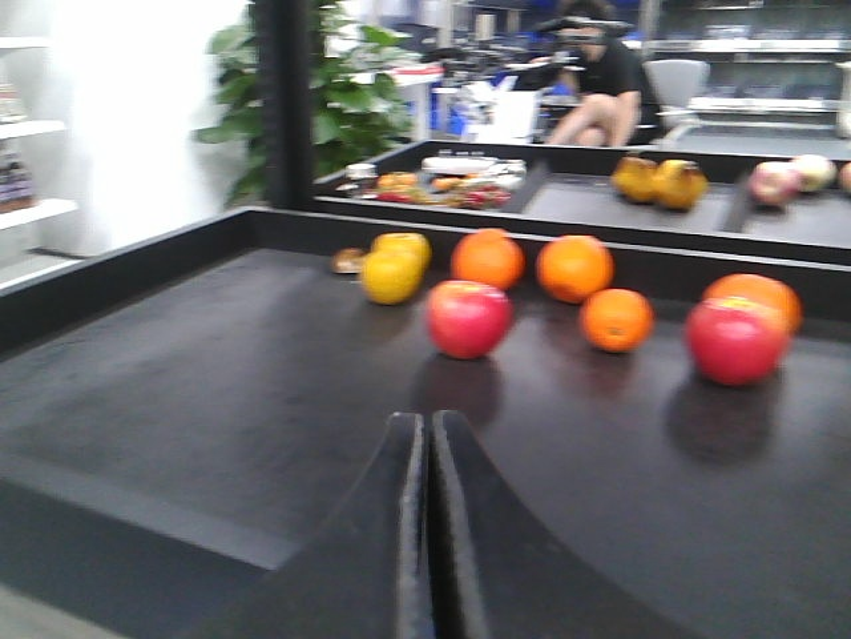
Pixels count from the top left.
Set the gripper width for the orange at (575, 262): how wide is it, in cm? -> The orange at (575, 262): about 10 centimeters.
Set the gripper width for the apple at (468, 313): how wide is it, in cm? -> The apple at (468, 313): about 10 centimeters.
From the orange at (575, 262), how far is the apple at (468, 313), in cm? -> Around 23 centimeters, point to point.
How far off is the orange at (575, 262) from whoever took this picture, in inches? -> Around 35 inches.
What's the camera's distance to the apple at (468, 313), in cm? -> Close to 73 centimeters.
